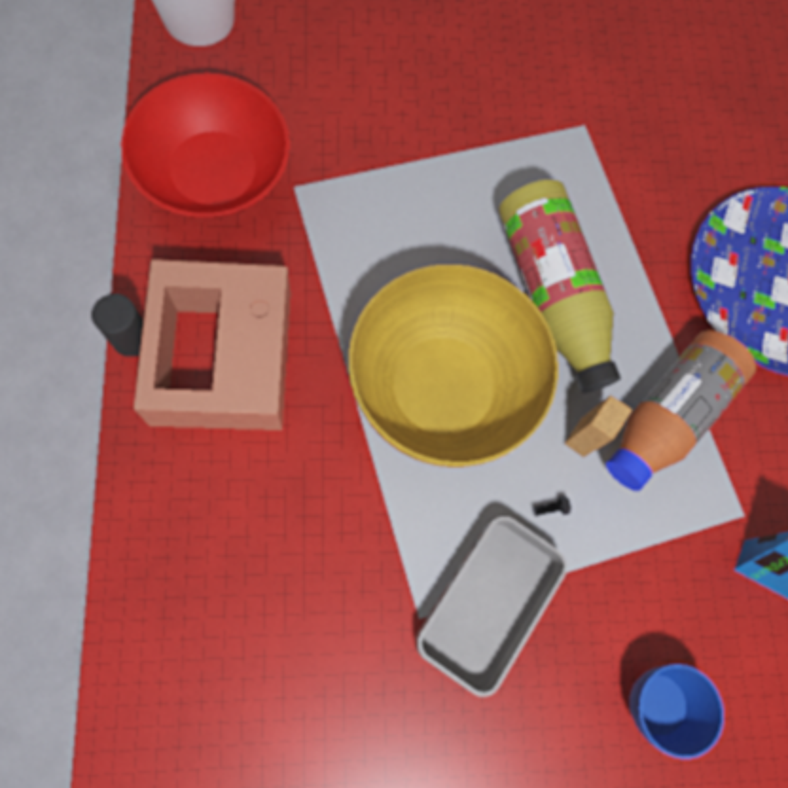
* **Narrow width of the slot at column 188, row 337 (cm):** 4
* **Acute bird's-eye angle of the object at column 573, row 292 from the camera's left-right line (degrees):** 74
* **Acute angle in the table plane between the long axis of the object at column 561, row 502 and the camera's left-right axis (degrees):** 12
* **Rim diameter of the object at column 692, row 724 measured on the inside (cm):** 5
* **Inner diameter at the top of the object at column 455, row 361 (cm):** 14
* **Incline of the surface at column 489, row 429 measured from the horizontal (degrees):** 42
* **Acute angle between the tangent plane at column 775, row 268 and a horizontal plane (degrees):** 0
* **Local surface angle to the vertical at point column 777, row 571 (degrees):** 16
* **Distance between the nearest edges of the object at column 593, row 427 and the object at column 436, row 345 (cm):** 3
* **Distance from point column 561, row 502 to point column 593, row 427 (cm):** 7
